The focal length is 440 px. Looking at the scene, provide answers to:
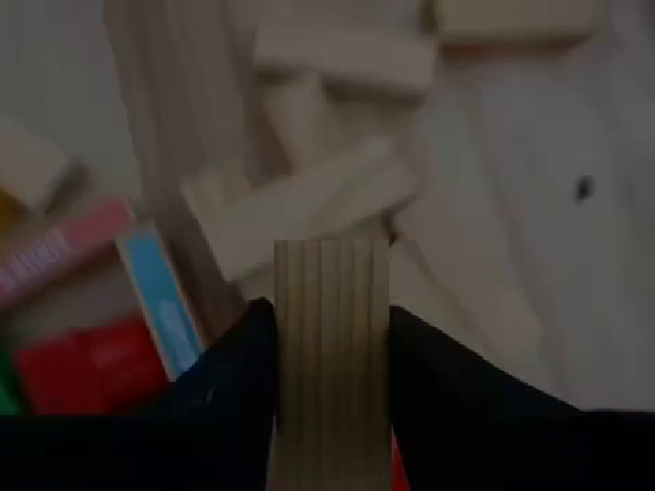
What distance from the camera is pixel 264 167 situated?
0.614 feet

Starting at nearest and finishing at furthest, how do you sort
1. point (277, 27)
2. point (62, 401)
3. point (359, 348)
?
point (359, 348), point (62, 401), point (277, 27)

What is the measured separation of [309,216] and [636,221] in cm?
16.5

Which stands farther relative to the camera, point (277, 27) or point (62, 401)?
point (277, 27)

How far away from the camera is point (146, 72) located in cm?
18.2

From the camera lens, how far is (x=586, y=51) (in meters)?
0.230

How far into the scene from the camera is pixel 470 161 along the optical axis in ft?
0.682

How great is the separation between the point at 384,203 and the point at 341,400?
0.317ft

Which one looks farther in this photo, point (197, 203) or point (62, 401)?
point (197, 203)

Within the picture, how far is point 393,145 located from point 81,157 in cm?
13.2

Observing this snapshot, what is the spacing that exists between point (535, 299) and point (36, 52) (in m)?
0.239

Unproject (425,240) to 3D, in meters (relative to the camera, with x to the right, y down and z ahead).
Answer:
(0.039, -0.002, 0.183)

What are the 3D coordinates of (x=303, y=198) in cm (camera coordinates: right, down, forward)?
(-0.9, -1.7, 16.1)

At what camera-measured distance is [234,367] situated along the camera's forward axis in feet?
0.233

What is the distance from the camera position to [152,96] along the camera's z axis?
0.181 metres

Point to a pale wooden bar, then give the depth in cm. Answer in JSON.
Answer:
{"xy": [329, 295], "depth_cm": 9.2}

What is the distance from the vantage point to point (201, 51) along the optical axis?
18.8 cm

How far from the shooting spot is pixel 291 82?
18.2cm
